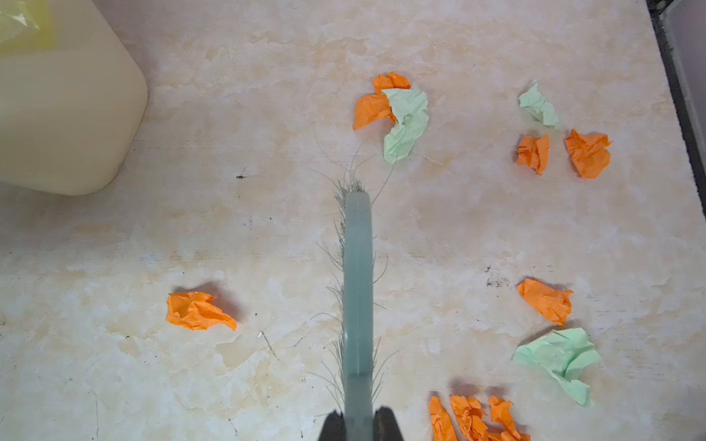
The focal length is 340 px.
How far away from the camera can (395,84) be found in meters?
0.437

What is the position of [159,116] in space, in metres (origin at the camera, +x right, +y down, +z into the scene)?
(-0.251, -0.126, 0.453)

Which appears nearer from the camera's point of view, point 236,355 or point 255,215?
point 236,355

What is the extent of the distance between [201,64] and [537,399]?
563 millimetres

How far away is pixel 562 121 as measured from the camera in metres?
0.446

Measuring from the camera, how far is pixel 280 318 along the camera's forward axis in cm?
37.5

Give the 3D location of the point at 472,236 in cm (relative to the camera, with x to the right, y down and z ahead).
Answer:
(14.0, 1.8, 40.0)

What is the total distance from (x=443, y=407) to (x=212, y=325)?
0.258 meters

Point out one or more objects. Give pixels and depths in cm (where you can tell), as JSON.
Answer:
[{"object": "mint wad", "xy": [561, 356], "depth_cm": 34.7}, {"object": "teal brush", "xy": [358, 287]}]

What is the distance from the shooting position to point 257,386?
35.4 centimetres

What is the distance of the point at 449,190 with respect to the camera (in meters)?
0.418

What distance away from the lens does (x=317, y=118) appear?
450mm

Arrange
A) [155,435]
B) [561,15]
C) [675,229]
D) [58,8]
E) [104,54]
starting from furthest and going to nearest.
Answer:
1. [561,15]
2. [675,229]
3. [104,54]
4. [155,435]
5. [58,8]

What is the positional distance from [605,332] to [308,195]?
1.197ft

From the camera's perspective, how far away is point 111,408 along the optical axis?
1.148ft

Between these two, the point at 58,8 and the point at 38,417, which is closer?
the point at 58,8

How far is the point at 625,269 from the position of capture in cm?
38.5

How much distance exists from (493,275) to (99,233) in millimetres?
463
